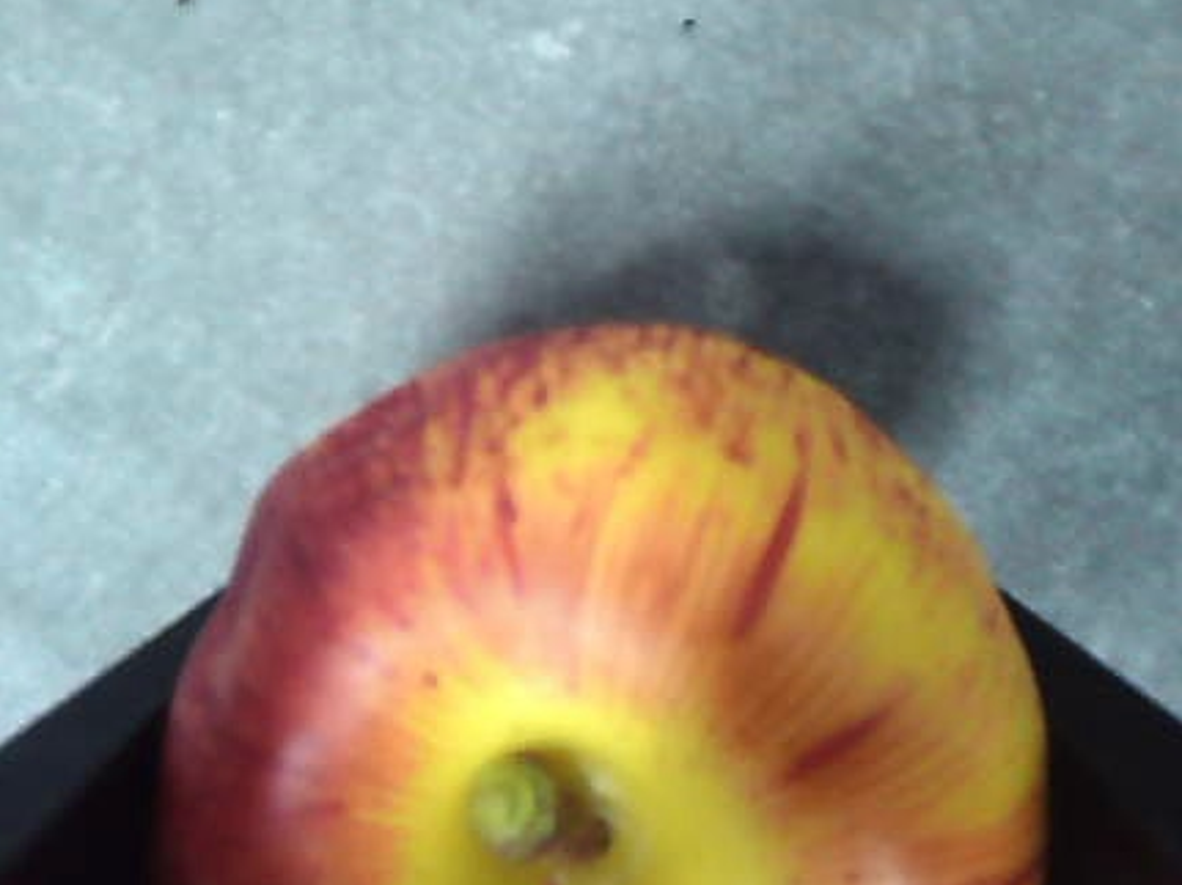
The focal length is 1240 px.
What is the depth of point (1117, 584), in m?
0.14
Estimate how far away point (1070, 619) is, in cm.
13.9
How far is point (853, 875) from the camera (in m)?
0.08
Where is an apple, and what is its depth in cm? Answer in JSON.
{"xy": [597, 680], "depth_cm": 7.7}
